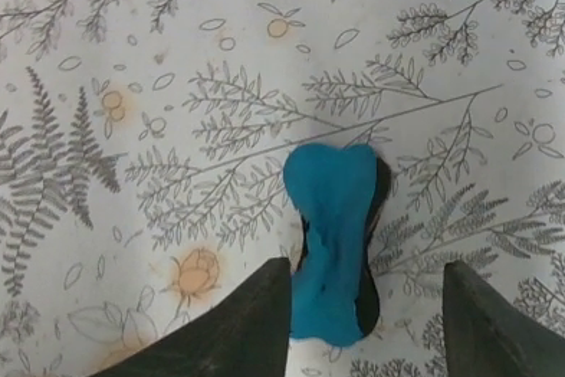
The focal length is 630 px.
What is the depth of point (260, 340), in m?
0.11
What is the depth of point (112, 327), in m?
0.26
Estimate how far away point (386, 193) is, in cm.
24.5
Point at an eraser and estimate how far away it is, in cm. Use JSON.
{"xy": [332, 241], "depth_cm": 22.5}
